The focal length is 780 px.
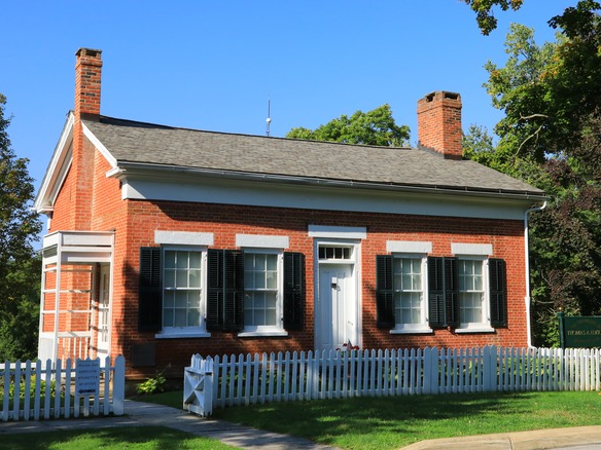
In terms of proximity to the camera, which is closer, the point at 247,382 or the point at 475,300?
the point at 247,382

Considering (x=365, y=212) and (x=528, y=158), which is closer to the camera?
(x=365, y=212)

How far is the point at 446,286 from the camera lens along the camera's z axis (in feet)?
60.2

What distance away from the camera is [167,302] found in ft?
51.2

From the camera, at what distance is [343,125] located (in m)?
41.5

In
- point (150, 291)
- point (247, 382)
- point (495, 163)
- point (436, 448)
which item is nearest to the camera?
point (436, 448)

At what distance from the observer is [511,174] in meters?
27.6

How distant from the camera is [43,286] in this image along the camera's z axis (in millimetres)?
18098

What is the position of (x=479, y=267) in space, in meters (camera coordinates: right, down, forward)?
(4.36, 1.04, 18.95)

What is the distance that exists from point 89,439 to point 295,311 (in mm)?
7713

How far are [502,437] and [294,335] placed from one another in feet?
25.6

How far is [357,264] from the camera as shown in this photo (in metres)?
17.6

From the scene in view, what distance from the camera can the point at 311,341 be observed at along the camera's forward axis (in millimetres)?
16848

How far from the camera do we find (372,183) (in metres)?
17.3

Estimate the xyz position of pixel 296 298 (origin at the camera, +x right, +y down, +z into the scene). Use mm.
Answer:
(-75, 1565, 16658)

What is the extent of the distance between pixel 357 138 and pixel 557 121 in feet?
77.8

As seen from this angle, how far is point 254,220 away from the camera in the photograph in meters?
16.5

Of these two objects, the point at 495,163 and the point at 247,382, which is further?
the point at 495,163

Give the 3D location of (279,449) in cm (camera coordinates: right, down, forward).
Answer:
(-24, 257, 897)

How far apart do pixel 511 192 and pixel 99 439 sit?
12568 mm

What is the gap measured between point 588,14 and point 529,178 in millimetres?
11324

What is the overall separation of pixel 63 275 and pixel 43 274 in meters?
1.22

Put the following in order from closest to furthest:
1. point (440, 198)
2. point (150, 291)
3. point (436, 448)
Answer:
point (436, 448) < point (150, 291) < point (440, 198)
